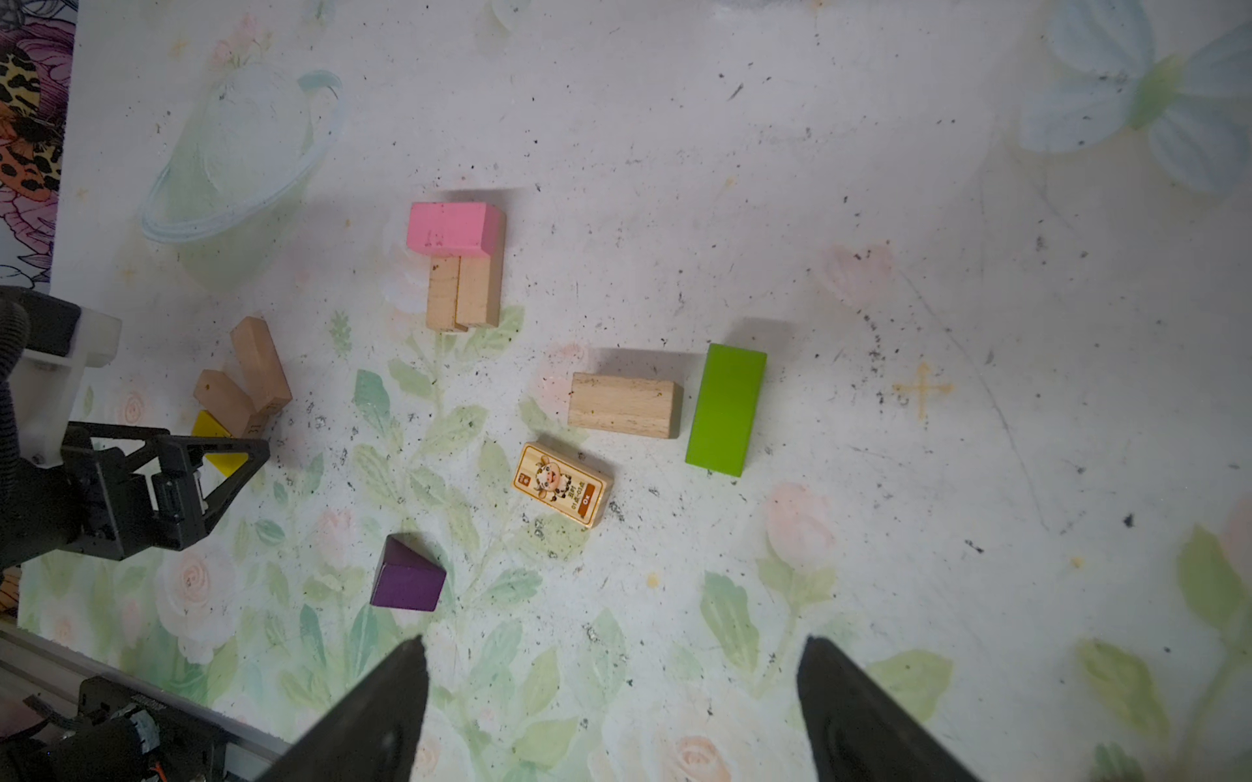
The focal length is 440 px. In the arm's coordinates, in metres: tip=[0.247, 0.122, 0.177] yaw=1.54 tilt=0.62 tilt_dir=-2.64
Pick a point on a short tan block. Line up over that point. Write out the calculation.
Short tan block: at (628, 405)
Going straight down, the gripper lands at: (708, 523)
Error right in the picture ≈ -0.038 m
Error up in the picture ≈ 0.062 m
Picture right, in the arm's axes = (cos(yaw), sin(yaw)) = (cos(1.54), sin(1.54)) = (0.031, 1.000)
Picture up, in the arm's axes = (-sin(yaw), cos(yaw)) = (-1.000, 0.031)
Move = error right · picture right + error up · picture up = -0.038 · (0.031, 1.000) + 0.062 · (-1.000, 0.031) = (-0.063, -0.036) m
New position = tip + move = (0.247, 0.122) + (-0.063, -0.036) = (0.184, 0.086) m
Length of the move = √((-0.063)² + (-0.036)²) = 0.073 m
Lined up already (within 0.02 m)? 0.073 ≥ 0.02, so no
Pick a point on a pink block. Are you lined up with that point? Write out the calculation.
Pink block: at (450, 229)
Going straight down, the gripper lands at: (708, 523)
Error right in the picture ≈ -0.156 m
Error up in the picture ≈ 0.172 m
Picture right, in the arm's axes = (cos(yaw), sin(yaw)) = (cos(1.54), sin(1.54)) = (0.031, 1.000)
Picture up, in the arm's axes = (-sin(yaw), cos(yaw)) = (-1.000, 0.031)
Move = error right · picture right + error up · picture up = -0.156 · (0.031, 1.000) + 0.172 · (-1.000, 0.031) = (-0.177, -0.151) m
New position = tip + move = (0.247, 0.122) + (-0.177, -0.151) = (0.070, -0.029) m
Length of the move = √((-0.177)² + (-0.151)²) = 0.233 m
Lined up (within 0.02 m)? 0.233 ≥ 0.02, so no
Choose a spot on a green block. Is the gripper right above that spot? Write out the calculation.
Green block: at (732, 367)
Going straight down, the gripper lands at: (708, 523)
Error right in the picture ≈ 0.018 m
Error up in the picture ≈ 0.079 m
Picture right, in the arm's axes = (cos(yaw), sin(yaw)) = (cos(1.54), sin(1.54)) = (0.031, 1.000)
Picture up, in the arm's axes = (-sin(yaw), cos(yaw)) = (-1.000, 0.031)
Move = error right · picture right + error up · picture up = 0.018 · (0.031, 1.000) + 0.079 · (-1.000, 0.031) = (-0.078, 0.020) m
New position = tip + move = (0.247, 0.122) + (-0.078, 0.020) = (0.169, 0.142) m
Length of the move = √((-0.078)² + 0.020²) = 0.081 m
Lined up (within 0.02 m)? 0.081 ≥ 0.02, so no
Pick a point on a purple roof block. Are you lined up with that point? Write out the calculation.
Purple roof block: at (406, 579)
Going straight down, the gripper lands at: (708, 523)
Error right in the picture ≈ -0.198 m
Error up in the picture ≈ -0.042 m
Picture right, in the arm's axes = (cos(yaw), sin(yaw)) = (cos(1.54), sin(1.54)) = (0.031, 1.000)
Picture up, in the arm's axes = (-sin(yaw), cos(yaw)) = (-1.000, 0.031)
Move = error right · picture right + error up · picture up = -0.198 · (0.031, 1.000) + (-0.042) · (-1.000, 0.031) = (0.036, -0.199) m
New position = tip + move = (0.247, 0.122) + (0.036, -0.199) = (0.283, -0.077) m
Length of the move = √(0.036² + (-0.199)²) = 0.202 m
Lined up (within 0.02 m)? 0.202 ≥ 0.02, so no
